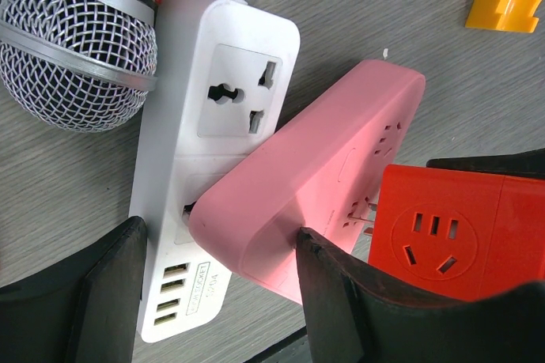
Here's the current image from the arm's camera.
the white power strip at 229,45 ahead of fingertips along the tool axis = 3 centimeters
TCP lateral offset to the pink power strip at 304,182 = 3 centimeters right
sideways offset of the red adapter at 464,228 from fingertips = 9 centimeters right
